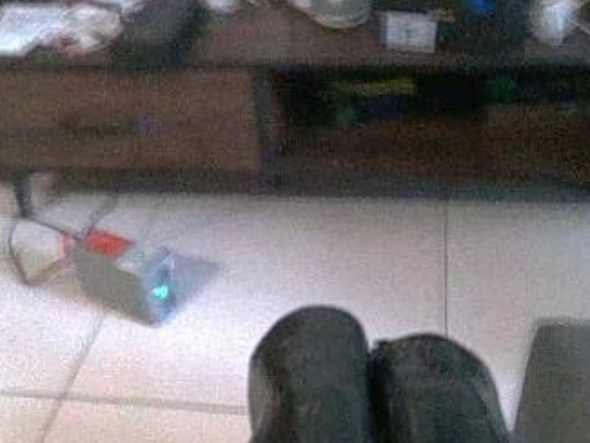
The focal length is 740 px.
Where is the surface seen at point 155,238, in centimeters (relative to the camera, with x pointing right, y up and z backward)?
(-25.8, -3.4, -135.4)

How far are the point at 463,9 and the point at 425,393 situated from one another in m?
1.051

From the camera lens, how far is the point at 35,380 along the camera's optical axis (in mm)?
1107

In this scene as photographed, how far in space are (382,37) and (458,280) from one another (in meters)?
0.401

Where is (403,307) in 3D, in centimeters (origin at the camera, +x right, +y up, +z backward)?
(17.0, -13.8, -116.1)

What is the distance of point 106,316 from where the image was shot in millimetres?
1206

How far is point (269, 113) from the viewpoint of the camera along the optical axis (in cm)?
119.5

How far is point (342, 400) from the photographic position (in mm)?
73

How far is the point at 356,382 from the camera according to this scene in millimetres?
79

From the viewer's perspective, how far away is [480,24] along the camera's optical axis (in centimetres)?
105.4

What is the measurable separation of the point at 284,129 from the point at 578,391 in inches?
31.02

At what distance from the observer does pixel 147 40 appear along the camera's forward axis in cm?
112.9

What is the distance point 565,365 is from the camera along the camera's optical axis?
604 millimetres

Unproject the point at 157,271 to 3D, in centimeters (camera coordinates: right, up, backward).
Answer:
(-21.5, -7.9, -114.0)

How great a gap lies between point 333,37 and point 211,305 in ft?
1.533

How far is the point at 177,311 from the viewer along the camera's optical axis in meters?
1.198

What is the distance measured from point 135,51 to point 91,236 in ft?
0.984
